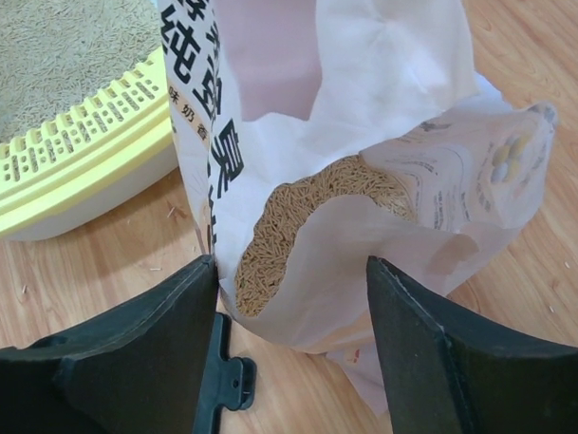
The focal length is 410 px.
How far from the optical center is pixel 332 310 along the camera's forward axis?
0.538 feet

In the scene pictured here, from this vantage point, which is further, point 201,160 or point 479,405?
point 201,160

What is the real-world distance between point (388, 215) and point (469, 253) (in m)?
0.044

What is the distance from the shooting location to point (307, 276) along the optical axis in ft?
0.474

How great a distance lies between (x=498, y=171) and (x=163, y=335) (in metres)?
0.122

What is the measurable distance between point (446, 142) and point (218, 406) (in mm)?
251

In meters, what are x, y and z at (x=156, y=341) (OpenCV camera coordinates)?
(-0.028, 0.026, 0.086)

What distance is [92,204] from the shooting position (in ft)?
1.077

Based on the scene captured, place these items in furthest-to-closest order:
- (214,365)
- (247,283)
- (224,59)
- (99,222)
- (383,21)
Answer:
(99,222)
(214,365)
(247,283)
(224,59)
(383,21)

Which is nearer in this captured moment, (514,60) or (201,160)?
(201,160)

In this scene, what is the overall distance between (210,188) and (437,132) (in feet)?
0.266

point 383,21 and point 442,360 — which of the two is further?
point 383,21

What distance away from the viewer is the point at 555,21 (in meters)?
0.397

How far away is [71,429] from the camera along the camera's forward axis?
0.059m

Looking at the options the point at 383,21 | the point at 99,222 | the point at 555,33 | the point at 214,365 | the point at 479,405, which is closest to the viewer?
the point at 479,405

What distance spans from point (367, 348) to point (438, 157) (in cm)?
18.2

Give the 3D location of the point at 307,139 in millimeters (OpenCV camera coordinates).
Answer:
(5, -21, 108)

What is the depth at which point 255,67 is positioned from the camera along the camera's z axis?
0.365 feet

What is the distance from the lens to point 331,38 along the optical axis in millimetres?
101

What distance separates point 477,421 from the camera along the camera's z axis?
0.205 ft

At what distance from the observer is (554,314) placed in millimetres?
304

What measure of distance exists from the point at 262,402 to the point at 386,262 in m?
0.212

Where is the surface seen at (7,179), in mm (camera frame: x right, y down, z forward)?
(-193, -26, 279)
